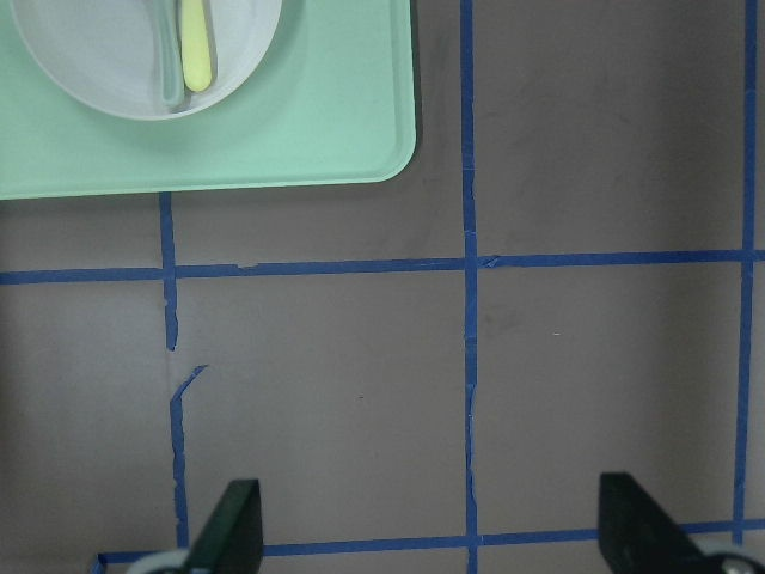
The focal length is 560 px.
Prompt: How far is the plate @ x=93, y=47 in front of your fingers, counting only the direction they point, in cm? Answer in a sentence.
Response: The plate @ x=93, y=47 lies ahead of the gripper tips, along the gripper axis, by 28.7 cm.

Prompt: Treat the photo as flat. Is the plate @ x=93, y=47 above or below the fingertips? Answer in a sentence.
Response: In the photo, the plate @ x=93, y=47 is above the fingertips.

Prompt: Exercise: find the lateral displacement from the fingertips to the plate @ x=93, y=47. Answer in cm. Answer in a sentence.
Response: The horizontal offset in the image from the tool tip to the plate @ x=93, y=47 is 23.9 cm to the left.

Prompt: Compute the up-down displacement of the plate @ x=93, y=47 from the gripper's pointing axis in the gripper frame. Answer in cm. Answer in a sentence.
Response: The vertical component of the plate @ x=93, y=47's offset from the gripper axis, in the wrist image, is 21.6 cm up.

